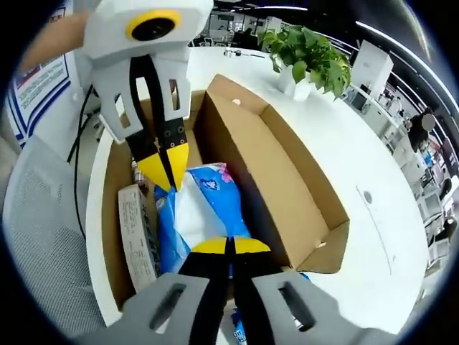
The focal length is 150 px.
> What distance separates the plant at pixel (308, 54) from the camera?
In camera coordinates, the plant at pixel (308, 54) has a depth of 32.2 centimeters.
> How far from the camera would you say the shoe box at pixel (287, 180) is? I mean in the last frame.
The picture puts the shoe box at pixel (287, 180) at a depth of 20.0 centimeters.
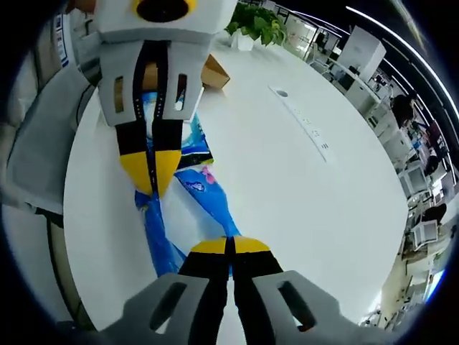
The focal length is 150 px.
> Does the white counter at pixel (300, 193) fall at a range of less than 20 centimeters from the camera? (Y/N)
N.
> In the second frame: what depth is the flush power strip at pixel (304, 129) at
The flush power strip at pixel (304, 129) lies at roughly 34.0 centimeters from the camera.
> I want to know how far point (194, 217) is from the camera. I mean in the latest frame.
From where the picture was taken, point (194, 217) is about 19.7 centimeters away.
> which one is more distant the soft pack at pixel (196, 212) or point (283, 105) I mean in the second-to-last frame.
Of the pair the soft pack at pixel (196, 212) and point (283, 105), the one farther out is point (283, 105).
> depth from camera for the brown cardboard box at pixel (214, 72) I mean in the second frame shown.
From where the picture was taken, the brown cardboard box at pixel (214, 72) is about 28.3 centimeters away.
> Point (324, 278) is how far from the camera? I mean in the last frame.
The distance between the lens and point (324, 278) is 17.4 centimeters.
